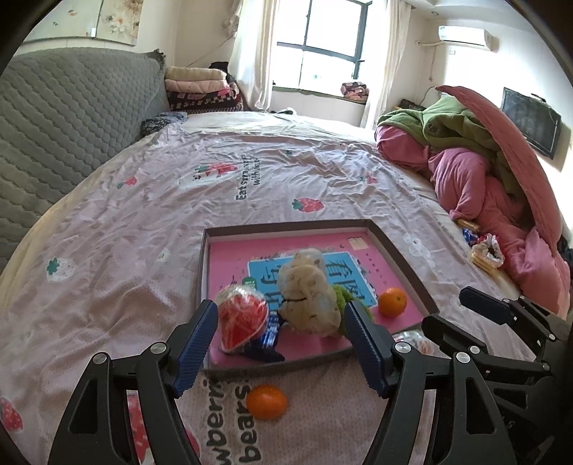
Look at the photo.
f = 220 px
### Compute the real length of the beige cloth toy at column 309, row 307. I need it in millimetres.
87 millimetres

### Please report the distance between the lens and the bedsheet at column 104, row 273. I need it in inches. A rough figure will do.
10 inches

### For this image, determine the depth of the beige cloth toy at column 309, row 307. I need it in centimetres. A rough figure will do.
21 centimetres

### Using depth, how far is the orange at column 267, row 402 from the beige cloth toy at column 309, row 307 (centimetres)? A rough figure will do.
10 centimetres

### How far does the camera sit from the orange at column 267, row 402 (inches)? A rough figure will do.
6 inches

